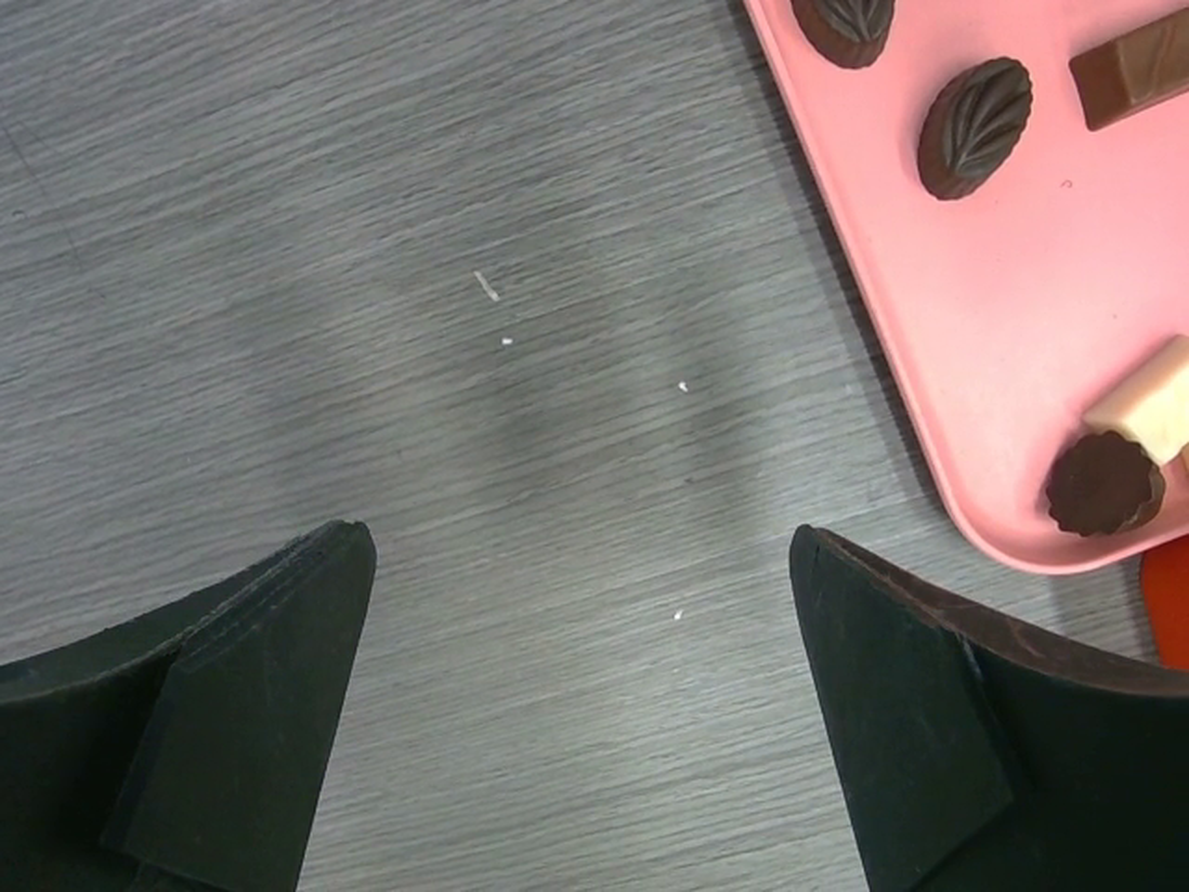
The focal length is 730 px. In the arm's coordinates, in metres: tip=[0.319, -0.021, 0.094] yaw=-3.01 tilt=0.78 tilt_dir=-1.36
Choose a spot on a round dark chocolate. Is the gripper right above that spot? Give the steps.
Round dark chocolate: at (844, 28)
Spot straight below the gripper: (603, 482)
Error right in the image ≈ 0.066 m
Error up in the image ≈ 0.125 m
Image right, in the arm's axes = (cos(yaw), sin(yaw)) = (cos(-3.01), sin(-3.01)) = (-0.991, -0.131)
Image up, in the arm's axes = (-sin(yaw), cos(yaw)) = (0.131, -0.991)
Move = error right × image right + error up × image up = 0.066 × (-0.991, -0.131) + 0.125 × (0.131, -0.991) = (-0.049, -0.133) m
Goal = tip + move = (0.319, -0.021) + (-0.049, -0.133) = (0.270, -0.154) m
Distance to move = √((-0.049)² + (-0.133)²) = 0.142 m
Lined up (within 0.02 m)? 0.142 ≥ 0.02, so no
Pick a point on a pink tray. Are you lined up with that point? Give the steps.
Pink tray: at (1017, 296)
Spot straight below the gripper: (603, 482)
Error right in the image ≈ 0.120 m
Error up in the image ≈ 0.056 m
Image right, in the arm's axes = (cos(yaw), sin(yaw)) = (cos(-3.01), sin(-3.01)) = (-0.991, -0.131)
Image up, in the arm's axes = (-sin(yaw), cos(yaw)) = (0.131, -0.991)
Move = error right × image right + error up × image up = 0.120 × (-0.991, -0.131) + 0.056 × (0.131, -0.991) = (-0.112, -0.071) m
Goal = tip + move = (0.319, -0.021) + (-0.112, -0.071) = (0.207, -0.092) m
Distance to move = √((-0.112)² + (-0.071)²) = 0.133 m
Lined up (within 0.02 m)? 0.133 ≥ 0.02, so no
